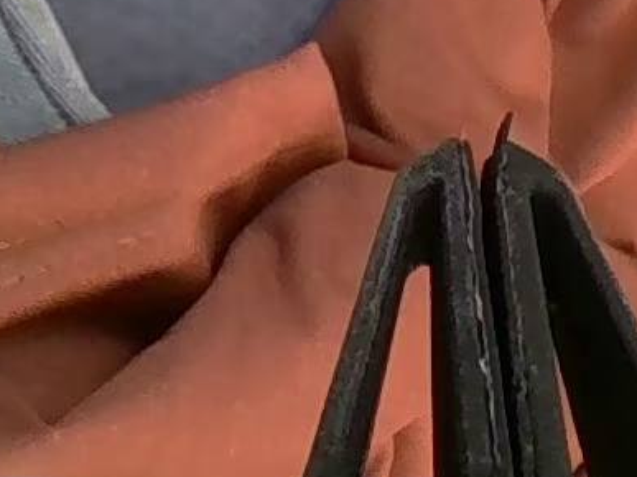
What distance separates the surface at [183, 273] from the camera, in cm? 21.6 cm
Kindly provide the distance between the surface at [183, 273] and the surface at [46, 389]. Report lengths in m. 0.034 m
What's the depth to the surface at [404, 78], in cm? 26.5 cm
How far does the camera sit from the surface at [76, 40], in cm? 24.2 cm
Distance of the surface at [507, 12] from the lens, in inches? 10.7 in
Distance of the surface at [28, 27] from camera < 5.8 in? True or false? false
